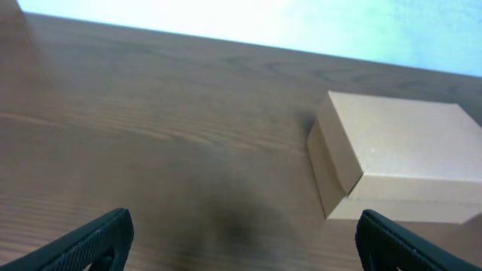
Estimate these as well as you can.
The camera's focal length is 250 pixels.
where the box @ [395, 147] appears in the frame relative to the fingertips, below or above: above
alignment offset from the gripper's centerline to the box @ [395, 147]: 0.166 metres to the right, 0.054 metres down
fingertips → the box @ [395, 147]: 0.236 metres
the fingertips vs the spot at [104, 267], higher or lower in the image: higher
